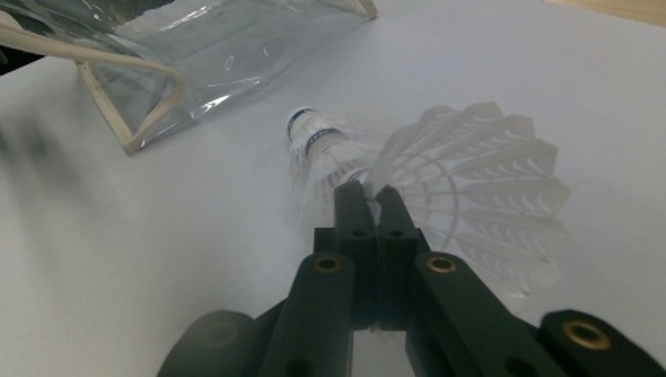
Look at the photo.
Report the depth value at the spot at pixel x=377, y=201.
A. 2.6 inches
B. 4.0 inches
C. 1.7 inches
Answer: B
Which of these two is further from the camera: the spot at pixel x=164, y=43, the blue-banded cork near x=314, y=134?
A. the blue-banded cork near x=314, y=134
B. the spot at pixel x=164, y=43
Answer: B
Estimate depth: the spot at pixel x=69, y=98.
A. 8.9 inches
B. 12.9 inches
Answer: B
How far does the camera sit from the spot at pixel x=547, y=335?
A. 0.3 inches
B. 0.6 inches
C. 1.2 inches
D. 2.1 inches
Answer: D
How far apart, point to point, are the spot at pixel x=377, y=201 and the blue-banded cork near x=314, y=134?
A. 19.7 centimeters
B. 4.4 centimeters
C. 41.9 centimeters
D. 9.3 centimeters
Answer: D
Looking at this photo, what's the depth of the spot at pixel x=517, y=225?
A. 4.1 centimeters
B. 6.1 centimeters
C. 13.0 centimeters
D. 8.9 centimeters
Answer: C
